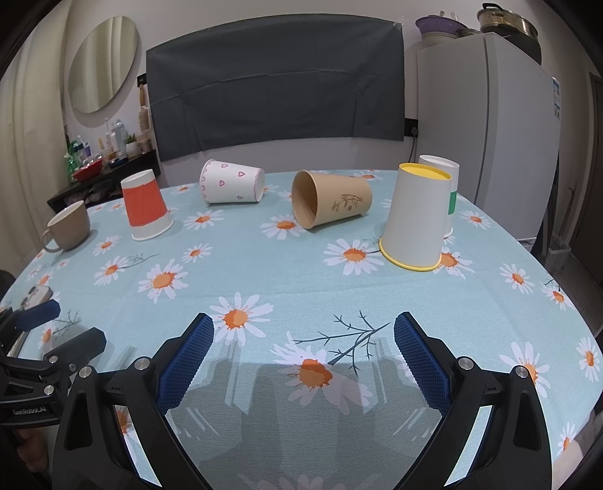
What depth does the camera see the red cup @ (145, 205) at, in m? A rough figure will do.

Looks like 0.27 meters.

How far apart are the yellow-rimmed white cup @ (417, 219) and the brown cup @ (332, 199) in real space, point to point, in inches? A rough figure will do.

Around 4 inches, point to point.

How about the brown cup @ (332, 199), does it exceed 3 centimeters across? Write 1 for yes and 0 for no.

1

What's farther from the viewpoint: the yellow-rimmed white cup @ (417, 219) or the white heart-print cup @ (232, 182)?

That would be the white heart-print cup.

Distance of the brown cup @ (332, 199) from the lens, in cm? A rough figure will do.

Somewhere near 25 centimeters.

